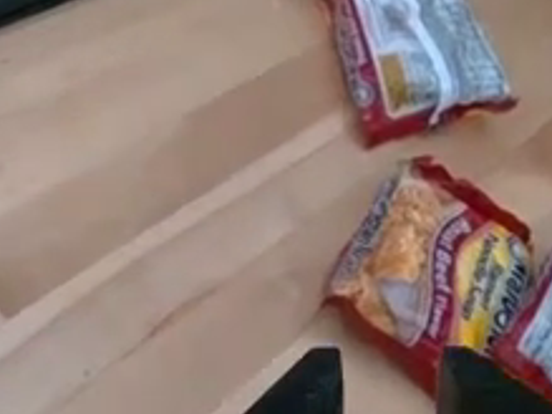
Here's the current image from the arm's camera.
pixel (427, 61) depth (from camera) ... 53 cm.
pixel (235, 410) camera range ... 39 cm.
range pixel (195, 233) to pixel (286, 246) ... 5 cm.
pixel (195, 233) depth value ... 44 cm.
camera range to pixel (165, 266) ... 42 cm.
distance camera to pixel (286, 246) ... 46 cm.
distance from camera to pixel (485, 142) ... 56 cm.
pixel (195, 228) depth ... 44 cm.
